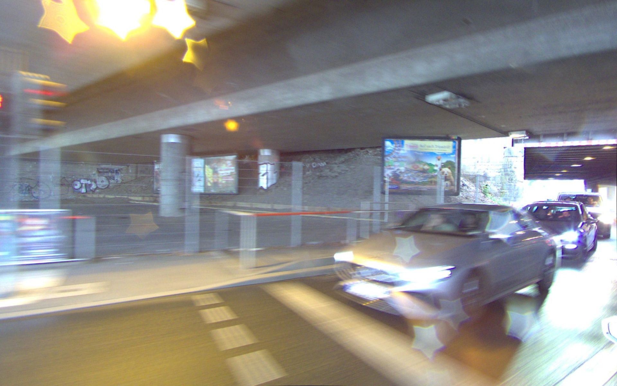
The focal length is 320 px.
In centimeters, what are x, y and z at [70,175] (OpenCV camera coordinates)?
(-2726, -211, 3587)

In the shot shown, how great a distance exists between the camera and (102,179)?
3772cm

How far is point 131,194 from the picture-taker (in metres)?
30.0

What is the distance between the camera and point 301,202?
18662mm

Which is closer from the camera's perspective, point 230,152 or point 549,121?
point 549,121

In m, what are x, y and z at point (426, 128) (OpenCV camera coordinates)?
(5.43, -3.00, 14.87)

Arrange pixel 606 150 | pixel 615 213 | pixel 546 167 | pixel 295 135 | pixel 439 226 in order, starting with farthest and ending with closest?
pixel 546 167 → pixel 615 213 → pixel 606 150 → pixel 295 135 → pixel 439 226

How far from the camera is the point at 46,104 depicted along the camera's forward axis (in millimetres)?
4537

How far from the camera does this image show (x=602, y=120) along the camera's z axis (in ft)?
42.1

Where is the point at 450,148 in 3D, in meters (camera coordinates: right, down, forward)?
(7.14, -2.31, 16.20)

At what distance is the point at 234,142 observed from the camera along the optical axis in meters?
20.0

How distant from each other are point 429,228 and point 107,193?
36.0 m

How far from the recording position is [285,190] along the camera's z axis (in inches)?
851

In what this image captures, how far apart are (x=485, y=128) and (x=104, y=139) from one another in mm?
21229

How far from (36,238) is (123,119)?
13738mm

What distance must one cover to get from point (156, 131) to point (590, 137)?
81.2 ft

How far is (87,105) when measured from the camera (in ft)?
53.2

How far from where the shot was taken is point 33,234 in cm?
563

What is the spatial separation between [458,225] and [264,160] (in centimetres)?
1804

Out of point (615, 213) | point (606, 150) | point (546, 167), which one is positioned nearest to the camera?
point (606, 150)

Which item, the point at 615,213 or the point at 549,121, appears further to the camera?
the point at 615,213

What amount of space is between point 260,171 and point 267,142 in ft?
12.1

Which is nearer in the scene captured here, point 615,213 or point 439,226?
point 439,226
